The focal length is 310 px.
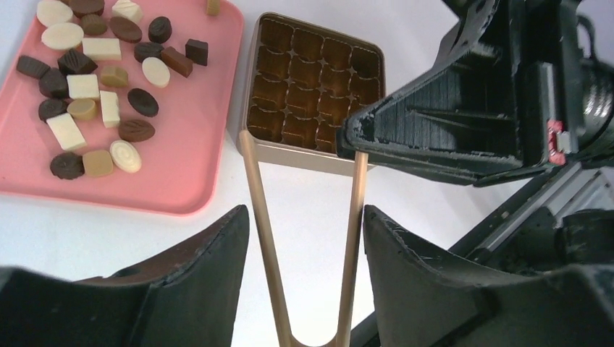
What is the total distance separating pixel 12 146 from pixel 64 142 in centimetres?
4.8

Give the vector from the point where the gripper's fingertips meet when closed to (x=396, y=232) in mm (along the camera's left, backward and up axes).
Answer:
(-31, 44, -2)

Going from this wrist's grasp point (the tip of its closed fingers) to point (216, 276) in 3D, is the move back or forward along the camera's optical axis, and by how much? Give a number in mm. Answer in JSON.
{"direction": "back", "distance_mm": 54}

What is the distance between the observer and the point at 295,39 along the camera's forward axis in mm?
410

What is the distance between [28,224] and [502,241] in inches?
24.07

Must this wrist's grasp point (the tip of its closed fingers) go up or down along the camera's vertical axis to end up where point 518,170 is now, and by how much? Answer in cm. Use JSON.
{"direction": "up", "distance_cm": 2.0}

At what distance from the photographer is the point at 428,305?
0.068 meters

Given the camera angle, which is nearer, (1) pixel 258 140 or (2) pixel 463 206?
(1) pixel 258 140

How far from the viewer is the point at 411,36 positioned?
560 millimetres

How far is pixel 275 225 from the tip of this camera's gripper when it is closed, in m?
0.237

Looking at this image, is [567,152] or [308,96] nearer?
[567,152]

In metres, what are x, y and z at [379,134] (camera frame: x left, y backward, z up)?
(-0.033, -0.148, 0.019)

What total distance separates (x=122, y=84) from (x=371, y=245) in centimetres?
35.1

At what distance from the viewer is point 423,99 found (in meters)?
0.156

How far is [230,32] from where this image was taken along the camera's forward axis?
43.0 centimetres

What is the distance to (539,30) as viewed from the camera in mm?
155

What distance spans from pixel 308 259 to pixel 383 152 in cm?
26.2

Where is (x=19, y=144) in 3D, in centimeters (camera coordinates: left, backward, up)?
(29.0, -30.9, 3.0)

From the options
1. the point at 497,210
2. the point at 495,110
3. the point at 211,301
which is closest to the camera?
the point at 211,301

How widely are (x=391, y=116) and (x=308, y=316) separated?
289 mm

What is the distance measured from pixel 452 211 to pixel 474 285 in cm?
47.2

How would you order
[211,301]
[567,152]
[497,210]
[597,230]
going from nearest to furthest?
[211,301], [567,152], [597,230], [497,210]

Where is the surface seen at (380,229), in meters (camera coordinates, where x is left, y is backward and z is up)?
(-0.026, -0.114, -0.020)

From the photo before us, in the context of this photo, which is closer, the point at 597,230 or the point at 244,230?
the point at 244,230

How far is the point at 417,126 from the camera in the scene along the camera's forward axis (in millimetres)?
152

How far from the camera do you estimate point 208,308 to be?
0.089m

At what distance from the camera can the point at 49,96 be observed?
1.074 feet
